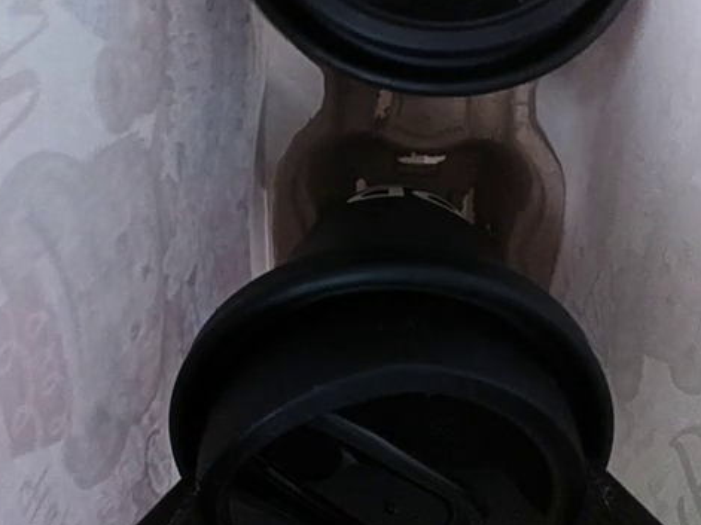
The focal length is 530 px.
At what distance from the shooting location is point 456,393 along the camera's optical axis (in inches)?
2.66

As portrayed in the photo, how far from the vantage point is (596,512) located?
0.07 m

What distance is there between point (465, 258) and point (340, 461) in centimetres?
3.6

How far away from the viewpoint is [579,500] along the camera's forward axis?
0.226ft

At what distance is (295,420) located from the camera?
0.07 m

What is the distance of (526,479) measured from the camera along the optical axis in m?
0.07

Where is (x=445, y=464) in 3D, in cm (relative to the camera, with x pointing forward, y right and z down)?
(7.4, 1.4, 3.0)

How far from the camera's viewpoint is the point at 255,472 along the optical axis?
75 millimetres

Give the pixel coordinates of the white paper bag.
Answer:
(40,250)

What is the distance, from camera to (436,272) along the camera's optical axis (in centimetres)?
7.8

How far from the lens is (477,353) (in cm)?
7.1

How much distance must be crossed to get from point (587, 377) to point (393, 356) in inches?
1.43

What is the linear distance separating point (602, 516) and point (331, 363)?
0.05m

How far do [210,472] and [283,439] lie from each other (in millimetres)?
12

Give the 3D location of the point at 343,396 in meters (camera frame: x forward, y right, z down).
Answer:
(0.068, -0.001, 0.018)
